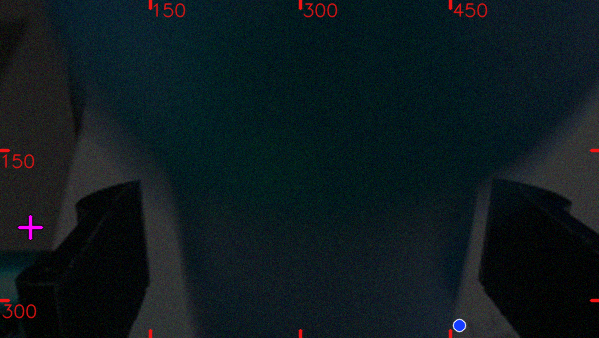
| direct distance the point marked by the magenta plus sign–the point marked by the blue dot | 110.3 cm |
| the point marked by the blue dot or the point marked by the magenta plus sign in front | the point marked by the blue dot |
